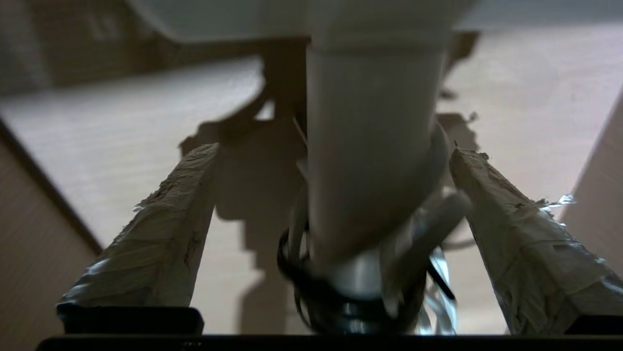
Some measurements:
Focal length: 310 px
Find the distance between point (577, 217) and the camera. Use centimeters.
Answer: 31 cm.
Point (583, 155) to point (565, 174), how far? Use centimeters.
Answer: 2 cm.
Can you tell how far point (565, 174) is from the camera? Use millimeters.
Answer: 302 mm.
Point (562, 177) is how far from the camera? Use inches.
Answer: 12 in.
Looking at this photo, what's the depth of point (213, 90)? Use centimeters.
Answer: 20 cm.
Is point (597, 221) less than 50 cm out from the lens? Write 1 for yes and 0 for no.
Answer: 1
